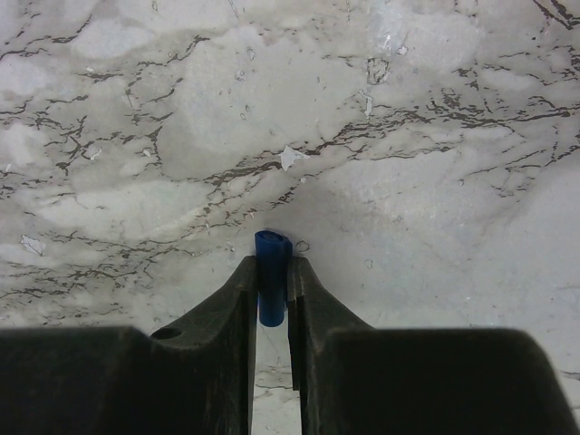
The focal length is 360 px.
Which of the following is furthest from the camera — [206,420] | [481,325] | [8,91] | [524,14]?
[481,325]

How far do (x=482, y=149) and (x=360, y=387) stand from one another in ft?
0.404

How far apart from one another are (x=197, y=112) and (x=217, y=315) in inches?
3.16

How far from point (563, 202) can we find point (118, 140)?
0.172 metres

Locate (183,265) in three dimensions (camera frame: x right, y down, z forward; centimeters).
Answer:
(-4.7, 2.0, 15.6)

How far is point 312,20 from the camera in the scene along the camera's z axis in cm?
11.8

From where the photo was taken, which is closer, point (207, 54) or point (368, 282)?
point (207, 54)

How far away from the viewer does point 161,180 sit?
0.143 m

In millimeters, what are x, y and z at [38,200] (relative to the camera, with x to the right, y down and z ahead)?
(-108, -8, 150)

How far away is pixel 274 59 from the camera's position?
4.87 inches

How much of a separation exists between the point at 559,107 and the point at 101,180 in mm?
173

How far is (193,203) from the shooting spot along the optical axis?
0.145m

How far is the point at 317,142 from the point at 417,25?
50mm

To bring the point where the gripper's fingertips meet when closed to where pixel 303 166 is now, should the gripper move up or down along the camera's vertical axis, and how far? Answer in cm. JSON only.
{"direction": "up", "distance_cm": 3.8}

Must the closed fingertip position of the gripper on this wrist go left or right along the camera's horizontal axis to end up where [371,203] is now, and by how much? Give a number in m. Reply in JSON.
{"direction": "right", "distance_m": 0.038}

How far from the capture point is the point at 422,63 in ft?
0.395

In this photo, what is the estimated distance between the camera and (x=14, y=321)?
0.572ft

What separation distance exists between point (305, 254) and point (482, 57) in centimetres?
9.5

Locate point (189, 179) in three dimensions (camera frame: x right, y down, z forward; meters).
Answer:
(-0.040, -0.016, 0.142)

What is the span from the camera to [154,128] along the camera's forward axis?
0.444 feet

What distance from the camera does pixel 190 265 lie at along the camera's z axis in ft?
0.509

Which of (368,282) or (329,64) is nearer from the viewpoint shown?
(329,64)

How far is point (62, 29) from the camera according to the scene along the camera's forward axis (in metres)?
0.125

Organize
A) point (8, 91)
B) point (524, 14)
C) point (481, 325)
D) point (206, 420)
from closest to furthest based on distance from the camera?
point (206, 420) < point (524, 14) < point (8, 91) < point (481, 325)

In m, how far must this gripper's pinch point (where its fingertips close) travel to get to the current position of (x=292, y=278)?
0.034

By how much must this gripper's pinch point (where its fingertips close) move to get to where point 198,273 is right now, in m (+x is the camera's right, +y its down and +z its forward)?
(-0.034, 0.005, 0.007)
